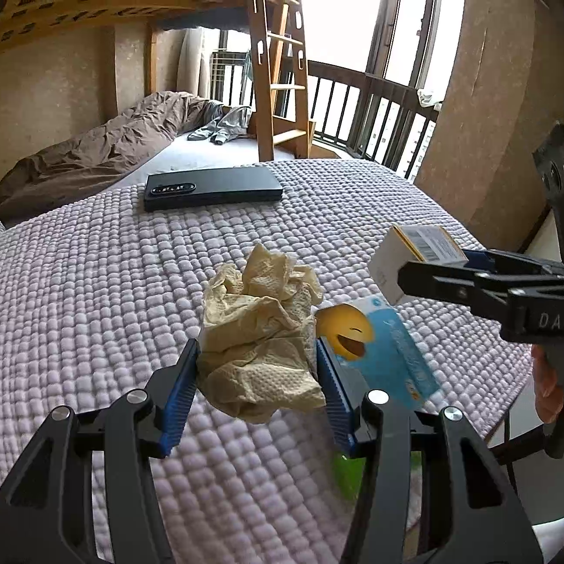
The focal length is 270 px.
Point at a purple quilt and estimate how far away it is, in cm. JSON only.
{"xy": [84, 303], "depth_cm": 18.0}
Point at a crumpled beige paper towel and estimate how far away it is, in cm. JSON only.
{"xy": [260, 334], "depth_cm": 9.4}
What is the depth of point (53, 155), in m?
1.12
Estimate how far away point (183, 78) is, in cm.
177.2
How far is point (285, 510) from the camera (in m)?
0.10
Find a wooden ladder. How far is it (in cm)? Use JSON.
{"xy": [302, 101], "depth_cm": 121.3}
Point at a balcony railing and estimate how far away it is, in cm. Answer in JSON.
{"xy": [379, 112], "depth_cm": 145.0}
